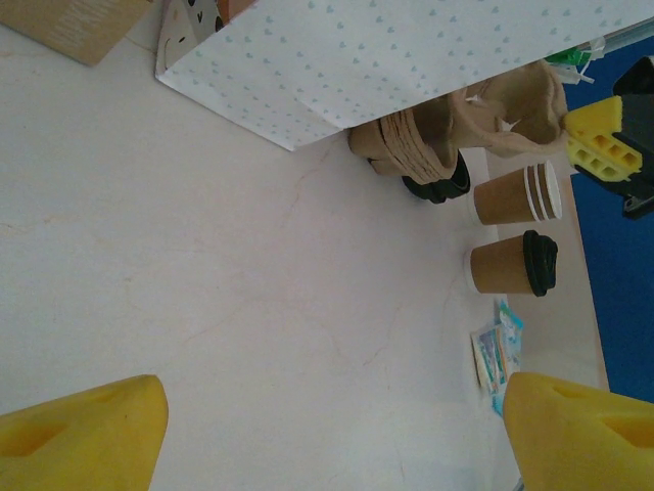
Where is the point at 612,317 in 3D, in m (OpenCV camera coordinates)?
(0.486, 0.124, 0.679)

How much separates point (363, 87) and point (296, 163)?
0.313 feet

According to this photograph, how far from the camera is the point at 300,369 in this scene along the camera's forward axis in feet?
0.908

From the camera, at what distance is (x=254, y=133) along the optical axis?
28.0cm

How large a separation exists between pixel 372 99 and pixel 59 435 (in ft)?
0.735

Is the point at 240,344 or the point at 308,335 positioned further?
the point at 308,335

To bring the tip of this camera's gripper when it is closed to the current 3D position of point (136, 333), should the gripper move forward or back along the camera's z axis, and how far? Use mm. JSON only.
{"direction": "forward", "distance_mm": 99}

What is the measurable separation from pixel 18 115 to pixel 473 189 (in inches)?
24.06

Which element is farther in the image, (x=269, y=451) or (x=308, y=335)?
(x=308, y=335)

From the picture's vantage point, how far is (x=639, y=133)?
0.928 feet

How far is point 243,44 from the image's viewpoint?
7.85 inches

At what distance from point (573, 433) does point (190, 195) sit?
0.691 ft

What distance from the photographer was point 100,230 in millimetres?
188

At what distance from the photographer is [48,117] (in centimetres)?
17.8

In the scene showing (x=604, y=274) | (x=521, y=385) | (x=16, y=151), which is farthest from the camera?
(x=604, y=274)

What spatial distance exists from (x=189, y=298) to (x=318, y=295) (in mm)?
111

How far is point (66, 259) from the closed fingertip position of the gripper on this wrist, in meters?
0.144

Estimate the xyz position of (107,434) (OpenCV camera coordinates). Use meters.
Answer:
(-0.040, 0.034, 0.072)

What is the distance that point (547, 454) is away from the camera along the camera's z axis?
0.077m

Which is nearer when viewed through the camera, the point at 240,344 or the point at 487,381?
the point at 240,344

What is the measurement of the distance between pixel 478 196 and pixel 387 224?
0.914ft

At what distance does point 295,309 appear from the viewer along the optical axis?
28.3 cm

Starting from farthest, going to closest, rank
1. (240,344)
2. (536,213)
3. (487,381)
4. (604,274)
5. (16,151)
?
(604,274)
(536,213)
(487,381)
(240,344)
(16,151)

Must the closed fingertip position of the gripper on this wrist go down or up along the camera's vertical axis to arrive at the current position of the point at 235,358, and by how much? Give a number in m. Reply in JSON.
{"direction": "down", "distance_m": 0.032}

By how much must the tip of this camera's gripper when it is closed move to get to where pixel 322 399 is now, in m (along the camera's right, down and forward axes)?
(-0.005, 0.076, 0.195)

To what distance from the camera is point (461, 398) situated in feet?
1.582

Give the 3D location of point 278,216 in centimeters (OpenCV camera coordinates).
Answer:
(-3.5, -2.0, 28.5)
